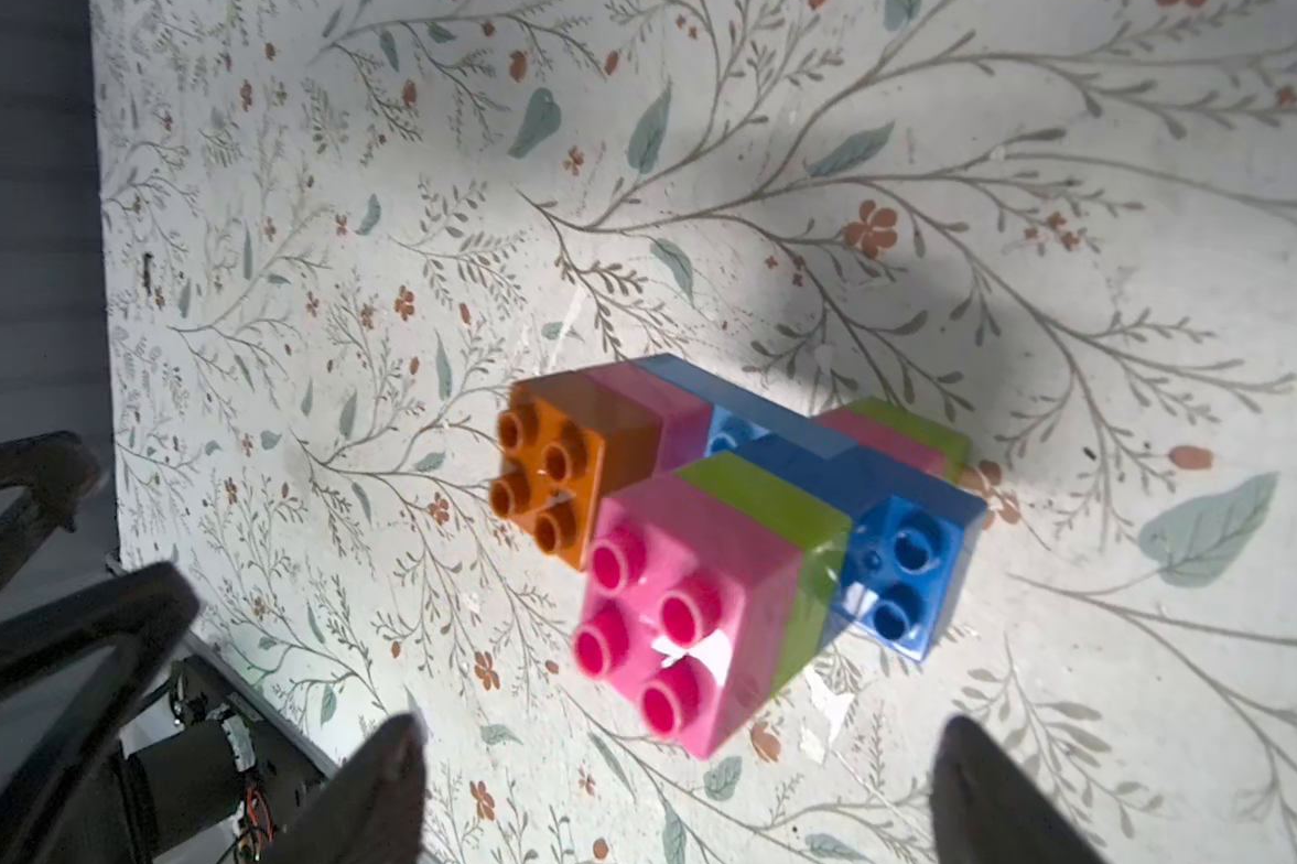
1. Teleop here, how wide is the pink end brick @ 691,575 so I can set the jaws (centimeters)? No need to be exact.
3 centimetres.
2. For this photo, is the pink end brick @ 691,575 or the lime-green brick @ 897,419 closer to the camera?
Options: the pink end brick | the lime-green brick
the pink end brick
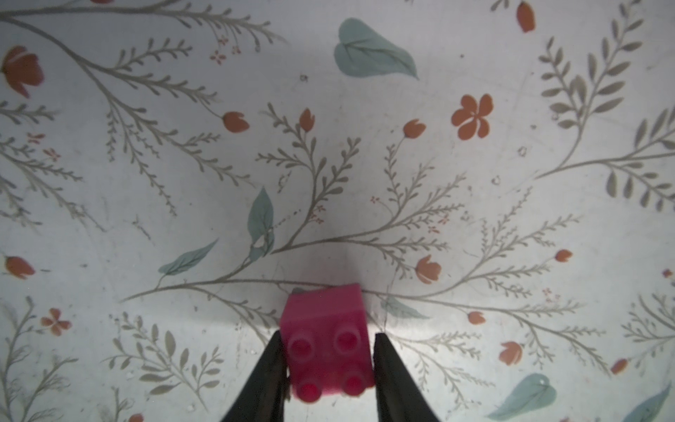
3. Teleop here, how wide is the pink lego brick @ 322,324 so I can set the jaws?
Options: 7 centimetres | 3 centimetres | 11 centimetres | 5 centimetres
3 centimetres
